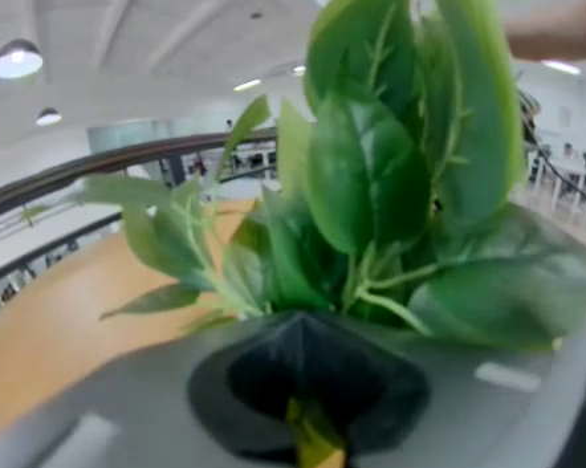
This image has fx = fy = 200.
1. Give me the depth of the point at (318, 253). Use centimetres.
10.8 centimetres
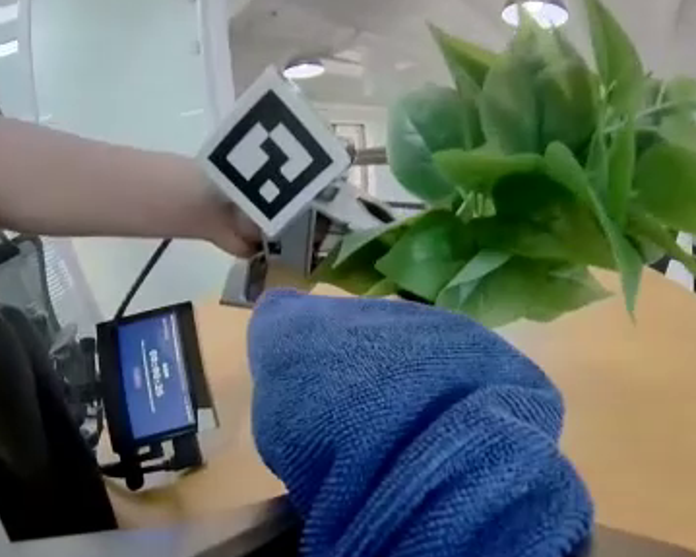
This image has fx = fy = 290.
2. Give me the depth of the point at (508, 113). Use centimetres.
12.4 centimetres
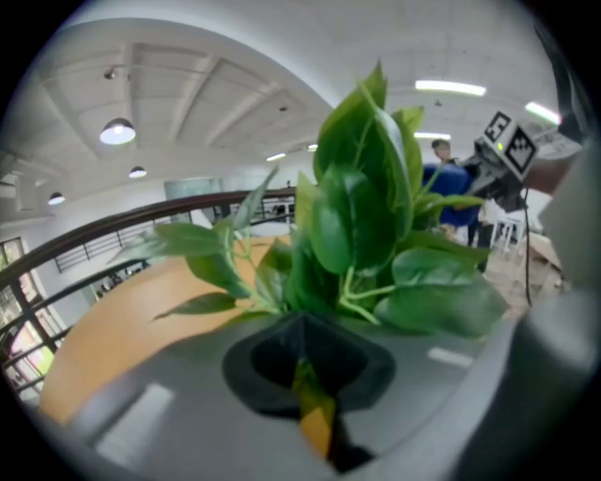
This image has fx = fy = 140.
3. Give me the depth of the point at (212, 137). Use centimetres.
338.1 centimetres
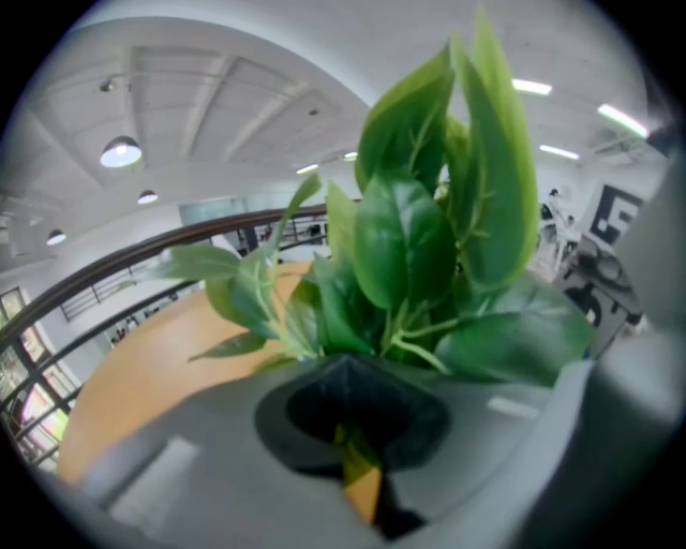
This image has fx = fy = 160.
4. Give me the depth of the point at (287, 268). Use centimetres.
62.0 centimetres
